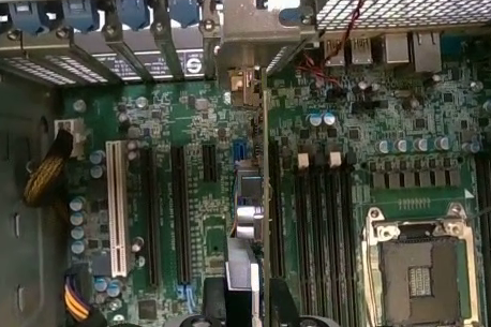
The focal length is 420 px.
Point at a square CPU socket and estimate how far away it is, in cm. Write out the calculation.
Pixel: (420, 294)
Edge pixels: (382, 285), (457, 282)
Size in pixels = √((457 - 382)² + (285 - 282)²) = 75 px
Real size ≈ 5.1 cm
Distance from the camera = focal length × real size / size in pixels = 420 × 5.1 / 75 = 28.6 cm
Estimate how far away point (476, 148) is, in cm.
27.8
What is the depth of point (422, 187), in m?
0.278
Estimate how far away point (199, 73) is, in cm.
28.1
